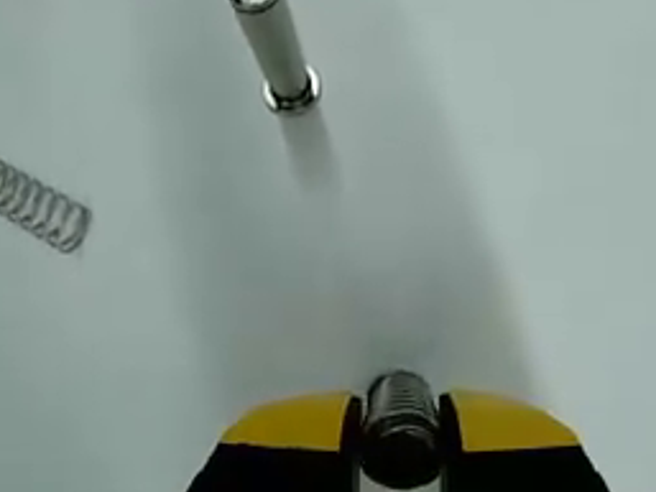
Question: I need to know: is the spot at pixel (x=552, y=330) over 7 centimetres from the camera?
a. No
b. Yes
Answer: b.

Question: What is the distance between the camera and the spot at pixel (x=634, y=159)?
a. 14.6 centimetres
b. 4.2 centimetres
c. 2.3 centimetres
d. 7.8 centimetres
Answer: a.

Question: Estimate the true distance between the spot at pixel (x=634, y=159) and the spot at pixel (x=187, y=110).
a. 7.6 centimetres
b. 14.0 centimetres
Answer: b.

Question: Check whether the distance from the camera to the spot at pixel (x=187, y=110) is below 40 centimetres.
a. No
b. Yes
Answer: b.

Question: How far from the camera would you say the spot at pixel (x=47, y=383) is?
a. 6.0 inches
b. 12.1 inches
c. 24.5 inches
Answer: a.

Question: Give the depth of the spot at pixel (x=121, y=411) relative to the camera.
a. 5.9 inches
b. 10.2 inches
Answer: a.

